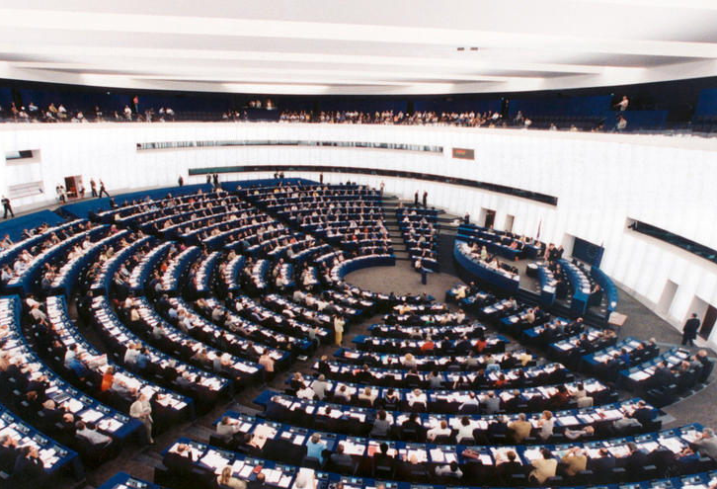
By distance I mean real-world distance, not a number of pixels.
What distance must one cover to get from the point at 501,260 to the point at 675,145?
9.67 metres

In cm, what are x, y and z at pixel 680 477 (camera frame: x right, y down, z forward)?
(593, 430, 818)

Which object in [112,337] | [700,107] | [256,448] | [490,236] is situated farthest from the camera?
[490,236]

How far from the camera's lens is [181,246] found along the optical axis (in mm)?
21926

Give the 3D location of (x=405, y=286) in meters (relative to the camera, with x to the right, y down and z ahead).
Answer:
(2.26, 2.11, 22.11)

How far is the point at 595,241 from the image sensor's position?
24091 mm

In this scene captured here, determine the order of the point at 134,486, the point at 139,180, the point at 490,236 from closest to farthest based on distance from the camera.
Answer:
the point at 134,486 < the point at 490,236 < the point at 139,180

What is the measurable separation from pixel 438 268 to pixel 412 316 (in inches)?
347

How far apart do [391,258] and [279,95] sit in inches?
911

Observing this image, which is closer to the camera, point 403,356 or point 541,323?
point 403,356

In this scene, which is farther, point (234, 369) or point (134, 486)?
point (234, 369)

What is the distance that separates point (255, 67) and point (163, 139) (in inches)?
543

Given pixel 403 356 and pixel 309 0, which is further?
pixel 403 356

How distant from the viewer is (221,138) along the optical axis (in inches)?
1428

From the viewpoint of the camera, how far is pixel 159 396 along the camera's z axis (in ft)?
32.3

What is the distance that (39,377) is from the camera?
9806 millimetres

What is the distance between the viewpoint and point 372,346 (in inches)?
553

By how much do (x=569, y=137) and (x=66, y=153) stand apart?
28.7 meters

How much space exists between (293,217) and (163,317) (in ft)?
49.2

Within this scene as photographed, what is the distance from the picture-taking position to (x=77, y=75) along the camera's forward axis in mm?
30483

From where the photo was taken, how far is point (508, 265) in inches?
956

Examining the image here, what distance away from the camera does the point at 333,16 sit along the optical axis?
1171 cm

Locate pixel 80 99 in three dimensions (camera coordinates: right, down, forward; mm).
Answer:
(-19704, -10158, 33350)
